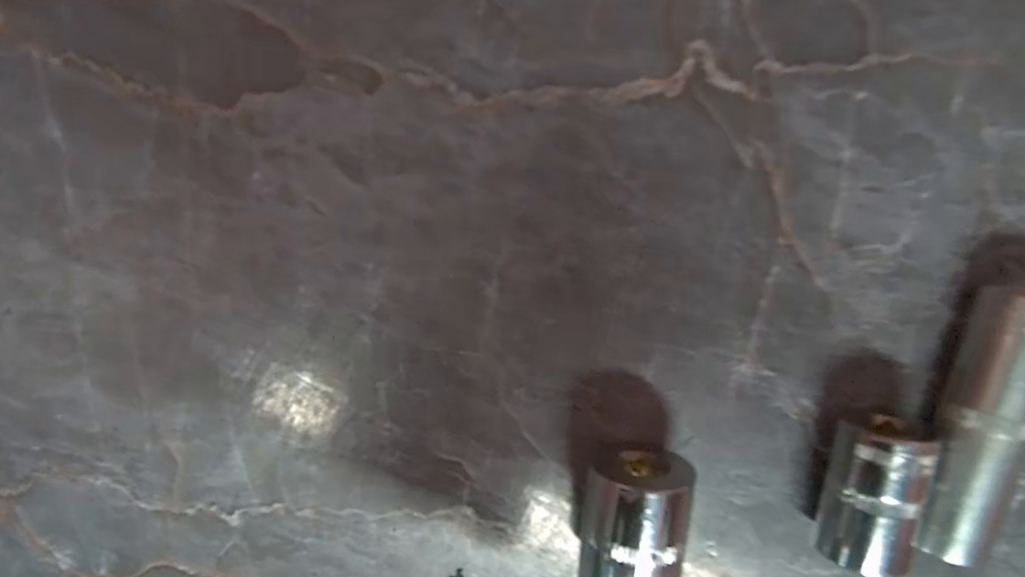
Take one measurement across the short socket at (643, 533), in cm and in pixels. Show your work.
Actual span ≈ 1.9 cm
Edge pixels: (579, 524), (686, 539)
Span in the image = sqrt((686 - 579)^2 + (539 - 524)^2) = 108 px
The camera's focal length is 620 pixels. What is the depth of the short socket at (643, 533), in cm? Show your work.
Distance = focal length * actual span / span in the image = 620 * 1.9 / 108 = 10.9 cm
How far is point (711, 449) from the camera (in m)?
0.12
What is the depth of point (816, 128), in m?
0.11
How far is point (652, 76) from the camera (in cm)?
10.6
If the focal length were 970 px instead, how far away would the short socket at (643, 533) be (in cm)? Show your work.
Distance = focal length * actual span / span in the image = 970 * 1.9 / 108 = 17.1 cm
